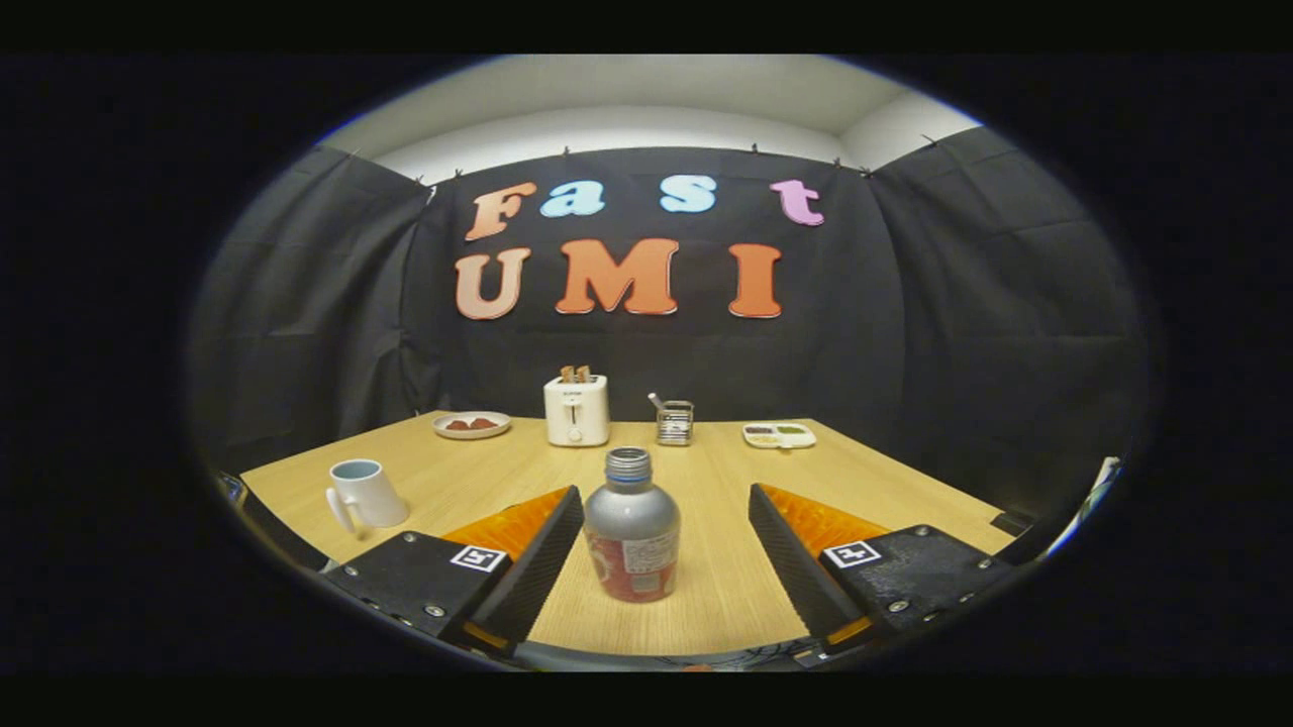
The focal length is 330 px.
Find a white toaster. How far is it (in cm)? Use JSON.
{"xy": [577, 407], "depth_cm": 63.3}
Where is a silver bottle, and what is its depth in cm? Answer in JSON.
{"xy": [630, 508], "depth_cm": 19.6}
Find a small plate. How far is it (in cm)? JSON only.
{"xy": [770, 435], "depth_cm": 68.6}
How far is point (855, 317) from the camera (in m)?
0.837
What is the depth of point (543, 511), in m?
0.119
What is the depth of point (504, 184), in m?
0.885
